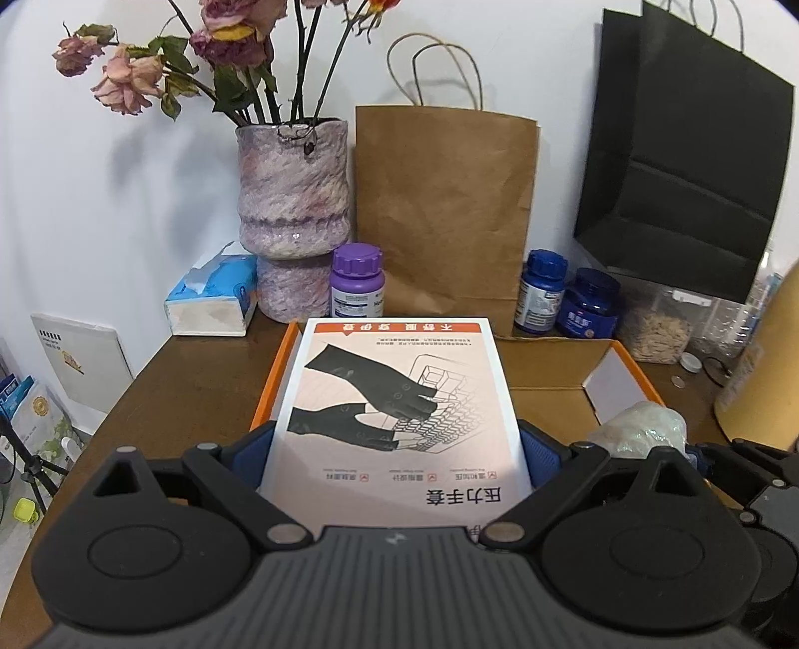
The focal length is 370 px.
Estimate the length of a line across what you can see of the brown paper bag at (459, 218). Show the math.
Real size: about 20.4 cm
Edges: (356, 205), (528, 228)
Apparent size = sqrt((528 - 356)^2 + (228 - 205)^2) = 174 px
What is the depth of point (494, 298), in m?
0.441
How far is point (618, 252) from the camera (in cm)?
35.0
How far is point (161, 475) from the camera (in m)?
0.078
